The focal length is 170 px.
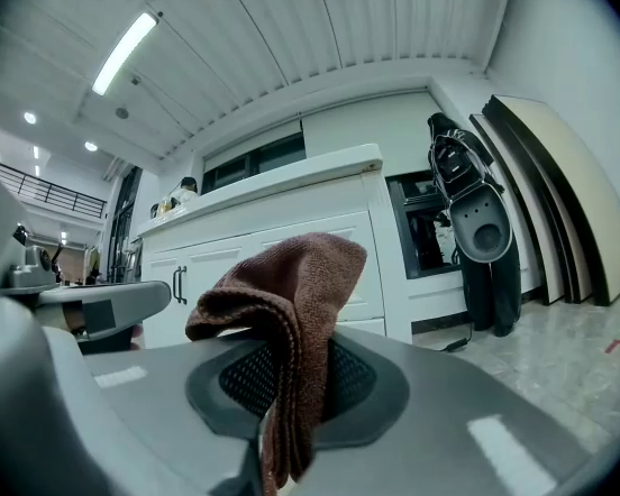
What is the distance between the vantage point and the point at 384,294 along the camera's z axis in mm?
316

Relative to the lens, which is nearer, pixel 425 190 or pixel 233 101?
pixel 425 190

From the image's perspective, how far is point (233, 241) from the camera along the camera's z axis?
437 mm

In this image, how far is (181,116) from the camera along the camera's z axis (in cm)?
180.5

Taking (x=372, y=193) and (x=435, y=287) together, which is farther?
(x=435, y=287)

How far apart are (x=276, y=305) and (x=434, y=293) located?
143.0cm

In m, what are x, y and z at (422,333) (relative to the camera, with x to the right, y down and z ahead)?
(0.821, 0.633, 1.041)

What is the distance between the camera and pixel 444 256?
4.238 ft

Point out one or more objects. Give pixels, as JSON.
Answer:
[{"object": "cloth", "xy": [291, 296]}]

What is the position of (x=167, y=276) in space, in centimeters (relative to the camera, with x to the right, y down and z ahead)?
(-52.2, 11.1, 51.2)

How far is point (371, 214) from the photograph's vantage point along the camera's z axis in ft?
1.118

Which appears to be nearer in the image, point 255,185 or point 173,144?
point 255,185

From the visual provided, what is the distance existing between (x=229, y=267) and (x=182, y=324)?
295 millimetres

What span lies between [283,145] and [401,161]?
1461 millimetres

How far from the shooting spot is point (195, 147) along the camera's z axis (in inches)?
88.05

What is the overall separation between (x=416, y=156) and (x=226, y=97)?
8.347 ft

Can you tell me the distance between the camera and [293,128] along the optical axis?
1.916 metres

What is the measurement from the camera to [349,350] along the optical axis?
7.0 centimetres
